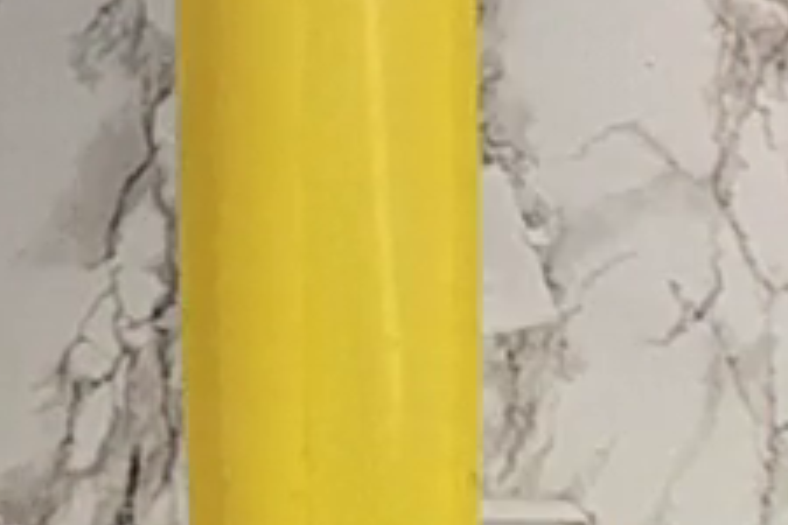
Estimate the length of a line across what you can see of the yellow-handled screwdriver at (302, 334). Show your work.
Real span ≈ 1.8 cm
Edge pixels: (184, 336), (482, 331)
Span in the image = √((482 - 184)² + (336 - 331)²) = 298 px
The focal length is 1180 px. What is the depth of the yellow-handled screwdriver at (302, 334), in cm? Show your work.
Distance from the camera = focal length · real span / span in the image = 1180 · 1.8 / 298 = 7.1 cm
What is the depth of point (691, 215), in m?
0.32
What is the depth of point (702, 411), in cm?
28.7
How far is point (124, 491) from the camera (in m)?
0.27
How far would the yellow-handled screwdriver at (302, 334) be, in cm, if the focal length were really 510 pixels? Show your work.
Distance from the camera = focal length · real span / span in the image = 510 · 1.8 / 298 = 3.1 cm
